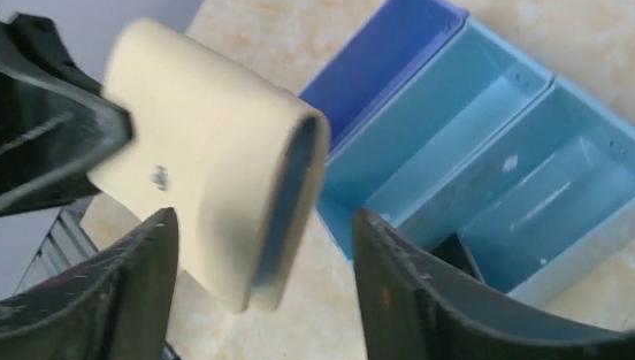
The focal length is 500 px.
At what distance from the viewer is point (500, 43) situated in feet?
1.016

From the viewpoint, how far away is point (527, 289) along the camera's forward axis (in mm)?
275

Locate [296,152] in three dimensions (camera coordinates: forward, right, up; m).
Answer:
(0.161, -0.007, 0.009)

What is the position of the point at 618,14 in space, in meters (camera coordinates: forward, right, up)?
(0.355, 0.209, 0.116)

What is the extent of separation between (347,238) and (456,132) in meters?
0.122

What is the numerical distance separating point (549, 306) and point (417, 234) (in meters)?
0.090

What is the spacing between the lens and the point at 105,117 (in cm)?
19.0

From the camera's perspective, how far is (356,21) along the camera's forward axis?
19.70 inches

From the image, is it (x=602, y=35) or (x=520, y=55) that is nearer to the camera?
(x=520, y=55)

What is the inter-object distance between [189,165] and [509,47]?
0.222m

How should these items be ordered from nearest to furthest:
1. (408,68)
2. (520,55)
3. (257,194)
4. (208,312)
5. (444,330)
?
(444,330) < (257,194) < (520,55) < (408,68) < (208,312)

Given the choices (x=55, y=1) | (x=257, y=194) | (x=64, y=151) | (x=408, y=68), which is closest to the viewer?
(x=257, y=194)

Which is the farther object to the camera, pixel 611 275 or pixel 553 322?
pixel 611 275

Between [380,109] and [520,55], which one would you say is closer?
[520,55]

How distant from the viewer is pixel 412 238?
1.110ft

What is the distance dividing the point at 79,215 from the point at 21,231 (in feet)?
0.303

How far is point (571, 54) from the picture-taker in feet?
1.196

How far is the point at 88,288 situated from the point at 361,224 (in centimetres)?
7.3

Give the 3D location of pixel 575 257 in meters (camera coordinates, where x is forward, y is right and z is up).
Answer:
(0.274, 0.135, -0.040)

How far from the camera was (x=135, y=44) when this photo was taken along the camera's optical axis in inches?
7.38

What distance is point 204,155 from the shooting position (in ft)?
0.554

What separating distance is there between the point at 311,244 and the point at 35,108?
0.906 feet

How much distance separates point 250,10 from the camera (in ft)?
2.014
